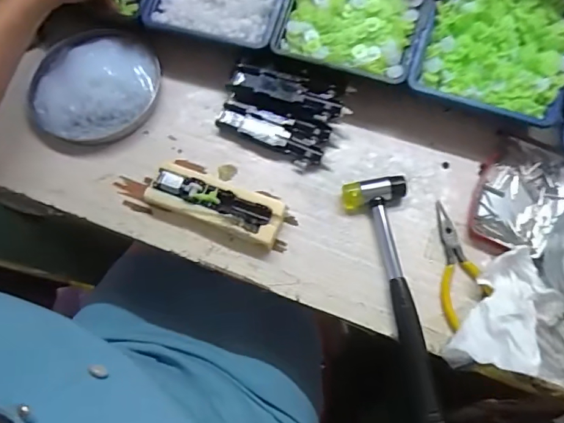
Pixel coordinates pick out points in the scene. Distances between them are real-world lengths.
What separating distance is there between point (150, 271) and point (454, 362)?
37.6 cm

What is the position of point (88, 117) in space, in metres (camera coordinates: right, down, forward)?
(-0.216, -0.105, 0.525)

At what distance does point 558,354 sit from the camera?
0.41 meters

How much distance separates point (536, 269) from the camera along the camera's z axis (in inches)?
17.14

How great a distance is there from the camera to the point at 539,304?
411 mm

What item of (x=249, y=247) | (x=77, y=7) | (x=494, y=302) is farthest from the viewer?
(x=77, y=7)

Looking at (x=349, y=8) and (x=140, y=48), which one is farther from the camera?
(x=140, y=48)

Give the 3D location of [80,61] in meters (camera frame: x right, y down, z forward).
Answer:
(-0.229, -0.171, 0.535)

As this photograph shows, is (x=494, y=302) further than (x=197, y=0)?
No

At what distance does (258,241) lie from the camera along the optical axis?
1.500 ft

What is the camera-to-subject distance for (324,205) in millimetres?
485

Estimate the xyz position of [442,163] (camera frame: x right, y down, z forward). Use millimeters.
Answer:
(169, -50, 494)

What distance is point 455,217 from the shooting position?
0.47 metres

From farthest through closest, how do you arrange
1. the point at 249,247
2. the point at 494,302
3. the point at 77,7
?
the point at 77,7 → the point at 249,247 → the point at 494,302

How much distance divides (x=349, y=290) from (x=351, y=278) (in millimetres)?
12

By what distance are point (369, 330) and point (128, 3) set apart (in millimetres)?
485

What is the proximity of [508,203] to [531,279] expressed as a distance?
86mm

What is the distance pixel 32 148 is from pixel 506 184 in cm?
51.2

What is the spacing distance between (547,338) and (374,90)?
290 millimetres

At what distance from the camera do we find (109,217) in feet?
1.59

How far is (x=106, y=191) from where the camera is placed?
1.647 ft

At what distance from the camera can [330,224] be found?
18.86 inches

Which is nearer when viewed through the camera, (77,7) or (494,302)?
(494,302)
